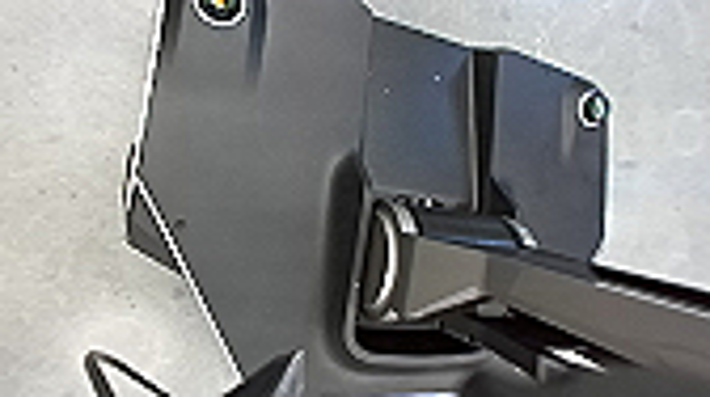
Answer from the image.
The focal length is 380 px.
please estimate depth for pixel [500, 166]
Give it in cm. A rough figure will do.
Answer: Roughly 52 cm from the viewpoint.
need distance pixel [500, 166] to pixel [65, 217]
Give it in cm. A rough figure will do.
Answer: They're about 68 cm apart.
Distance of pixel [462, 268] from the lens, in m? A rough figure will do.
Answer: Maybe 0.32 m.
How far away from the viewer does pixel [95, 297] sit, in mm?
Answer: Somewhere near 641 mm.
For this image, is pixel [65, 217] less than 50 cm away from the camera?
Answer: no
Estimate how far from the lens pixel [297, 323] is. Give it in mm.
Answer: The camera is 393 mm from pixel [297, 323].
